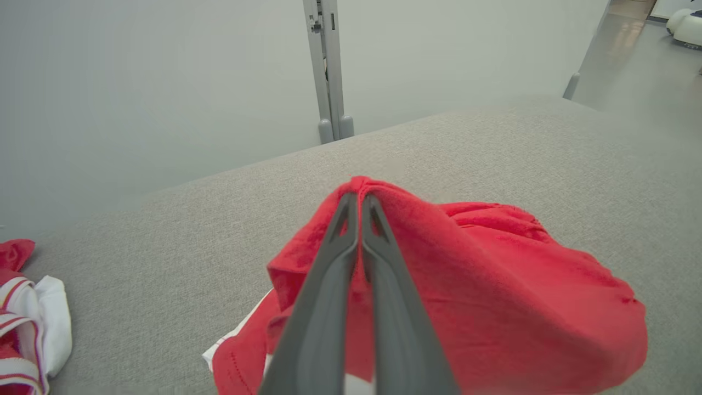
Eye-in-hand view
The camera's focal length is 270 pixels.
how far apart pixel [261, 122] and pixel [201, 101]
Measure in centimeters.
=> 14.8 cm.
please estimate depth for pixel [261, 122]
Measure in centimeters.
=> 71.7 cm.
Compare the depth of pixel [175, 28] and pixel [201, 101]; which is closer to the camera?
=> Pixel [175, 28].
